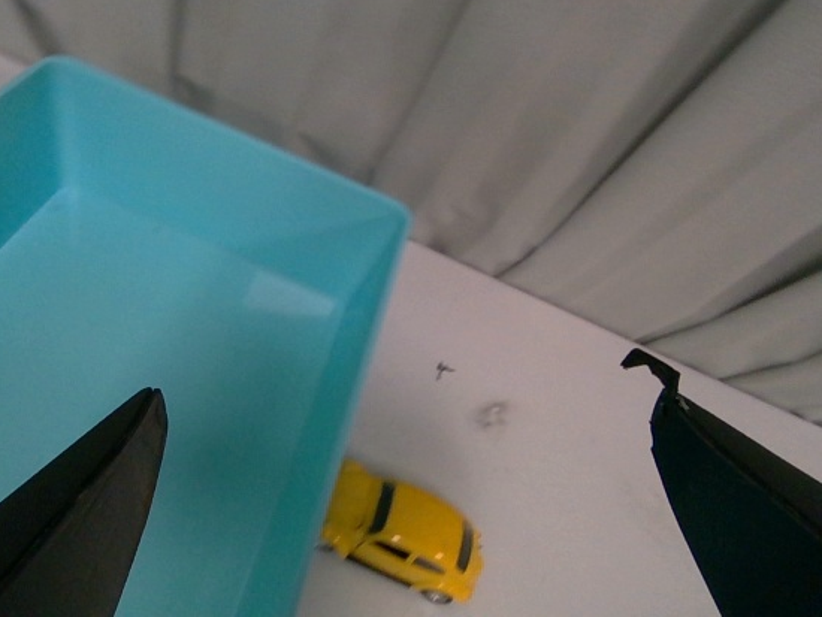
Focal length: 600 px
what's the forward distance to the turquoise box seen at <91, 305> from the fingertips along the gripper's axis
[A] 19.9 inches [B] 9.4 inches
[B] 9.4 inches
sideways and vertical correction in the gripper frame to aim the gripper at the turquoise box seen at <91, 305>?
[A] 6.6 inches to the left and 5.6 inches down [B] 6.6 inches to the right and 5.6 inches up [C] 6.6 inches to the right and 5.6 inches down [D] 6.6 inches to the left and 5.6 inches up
[A] 6.6 inches to the left and 5.6 inches down
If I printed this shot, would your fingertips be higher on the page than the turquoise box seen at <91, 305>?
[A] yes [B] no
[B] no
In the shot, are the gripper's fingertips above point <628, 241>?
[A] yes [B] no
[B] no
